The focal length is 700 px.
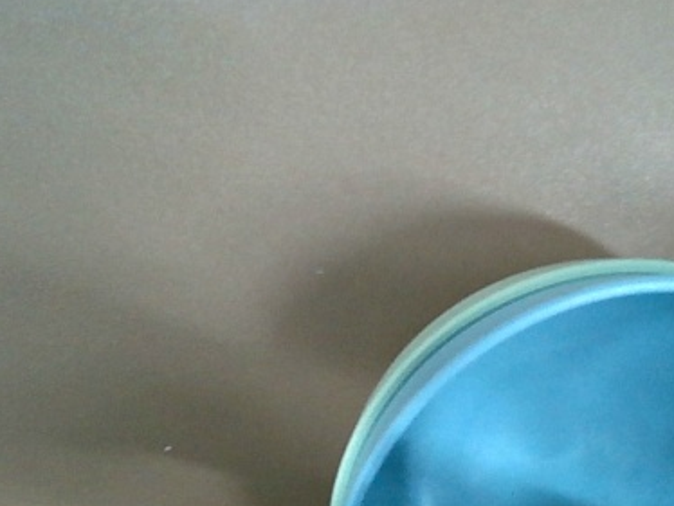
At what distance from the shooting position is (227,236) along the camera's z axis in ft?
0.644

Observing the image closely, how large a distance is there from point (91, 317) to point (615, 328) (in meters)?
0.142

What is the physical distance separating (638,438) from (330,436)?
3.53 inches

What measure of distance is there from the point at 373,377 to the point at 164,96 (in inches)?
3.72

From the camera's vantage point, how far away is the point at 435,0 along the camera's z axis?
185 millimetres

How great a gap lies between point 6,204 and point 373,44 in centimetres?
10.4

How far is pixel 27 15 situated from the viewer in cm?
18.7

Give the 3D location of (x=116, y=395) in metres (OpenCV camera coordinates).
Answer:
(-0.062, 0.041, 0.205)

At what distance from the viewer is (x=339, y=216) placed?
195 millimetres

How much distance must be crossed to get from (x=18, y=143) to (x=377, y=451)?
126mm

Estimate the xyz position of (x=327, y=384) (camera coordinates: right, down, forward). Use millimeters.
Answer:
(-3, 39, 204)

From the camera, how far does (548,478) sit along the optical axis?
193 millimetres

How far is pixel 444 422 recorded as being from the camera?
188 mm

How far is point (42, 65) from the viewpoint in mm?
189

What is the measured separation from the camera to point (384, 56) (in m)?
0.188

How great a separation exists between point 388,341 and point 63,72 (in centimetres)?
10.9

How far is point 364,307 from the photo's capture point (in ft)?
0.655

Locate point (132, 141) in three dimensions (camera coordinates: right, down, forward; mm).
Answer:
(-52, -28, 192)
